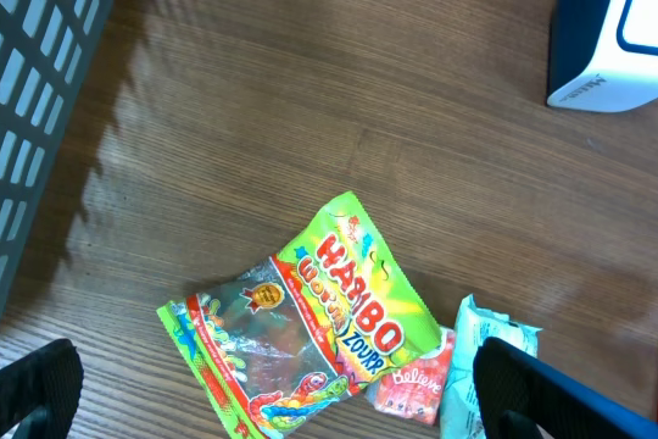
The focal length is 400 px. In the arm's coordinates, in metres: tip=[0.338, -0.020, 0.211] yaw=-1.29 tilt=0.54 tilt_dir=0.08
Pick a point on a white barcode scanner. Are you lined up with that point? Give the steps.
White barcode scanner: at (608, 77)
Going straight down, the gripper lands at: (245, 284)
Gap right in the picture ≈ 0.282 m
Gap up in the picture ≈ 0.166 m
Picture right, in the arm's axes = (cos(yaw), sin(yaw)) = (cos(-1.29), sin(-1.29)) = (0.277, -0.961)
Picture up, in the arm's axes = (-sin(yaw), cos(yaw)) = (0.961, 0.277)
Move = gap right · picture right + gap up · picture up = 0.282 · (0.277, -0.961) + 0.166 · (0.961, 0.277) = (0.238, -0.225) m
New position = tip + move = (0.338, -0.020) + (0.238, -0.225) = (0.576, -0.245) m
Distance to move = √(0.238² + (-0.225)²) = 0.328 m
Lined up (within 0.02 m)? 0.328 ≥ 0.02, so no
